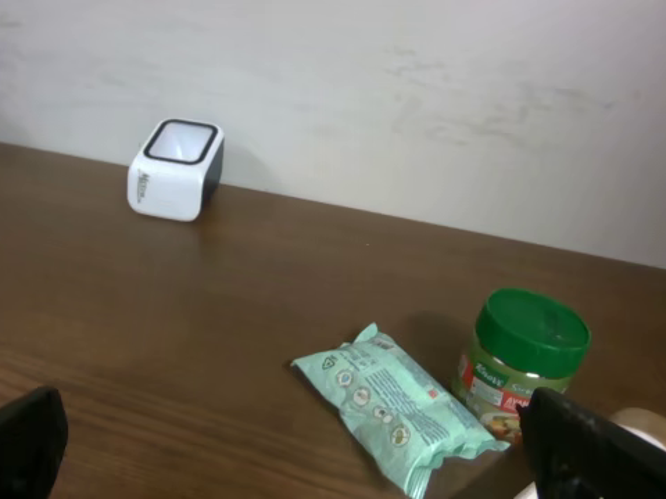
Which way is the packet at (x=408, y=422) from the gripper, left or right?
right
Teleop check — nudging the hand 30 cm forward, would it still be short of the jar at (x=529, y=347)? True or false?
false
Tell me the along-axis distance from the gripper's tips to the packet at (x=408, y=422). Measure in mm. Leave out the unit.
126
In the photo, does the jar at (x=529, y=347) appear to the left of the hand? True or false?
false
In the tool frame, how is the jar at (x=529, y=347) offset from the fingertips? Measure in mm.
144 to the right / 95 down / 150 forward
